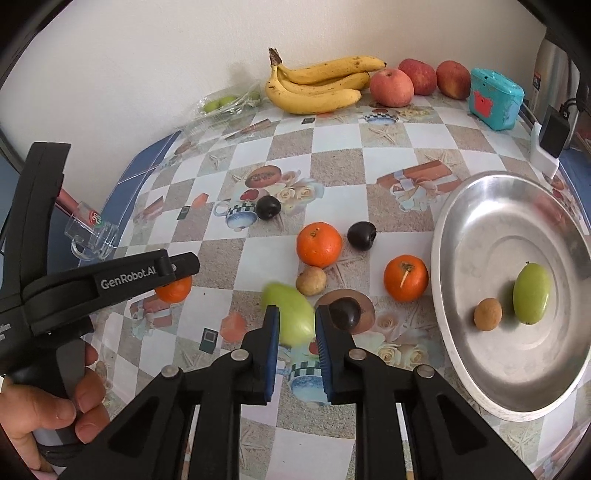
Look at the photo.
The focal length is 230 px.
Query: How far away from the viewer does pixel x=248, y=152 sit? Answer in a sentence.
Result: It's about 322 millimetres away.
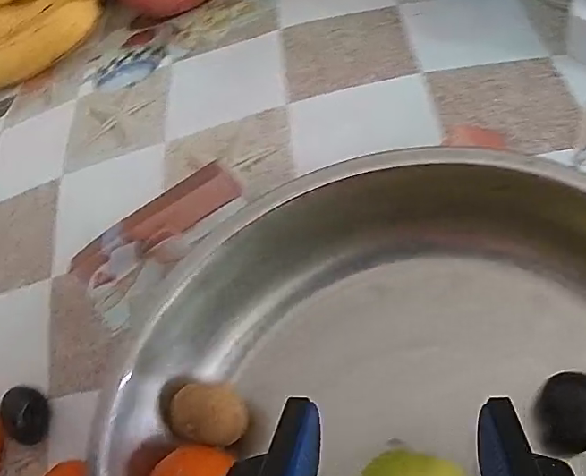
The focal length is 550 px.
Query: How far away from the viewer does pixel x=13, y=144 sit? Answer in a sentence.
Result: It's about 319 millimetres away.
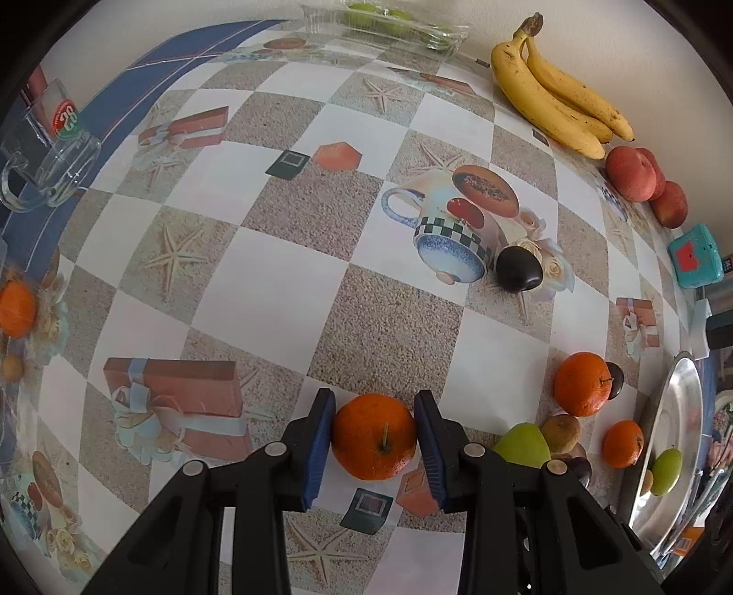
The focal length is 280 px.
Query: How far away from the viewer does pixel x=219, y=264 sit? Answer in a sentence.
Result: It's about 131 millimetres away.
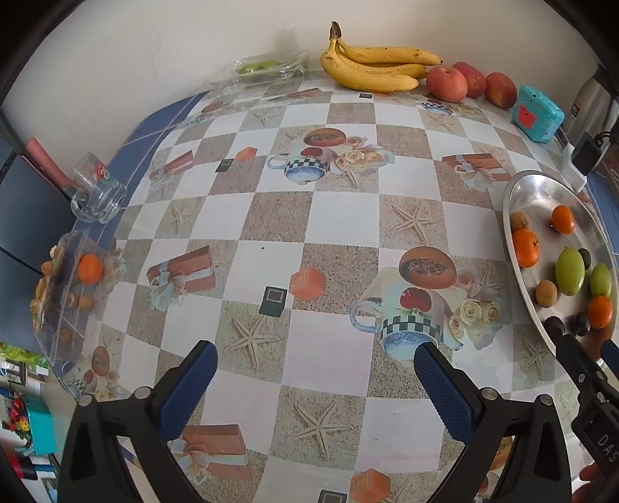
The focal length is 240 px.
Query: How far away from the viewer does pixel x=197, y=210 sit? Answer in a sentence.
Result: It's about 251 millimetres away.
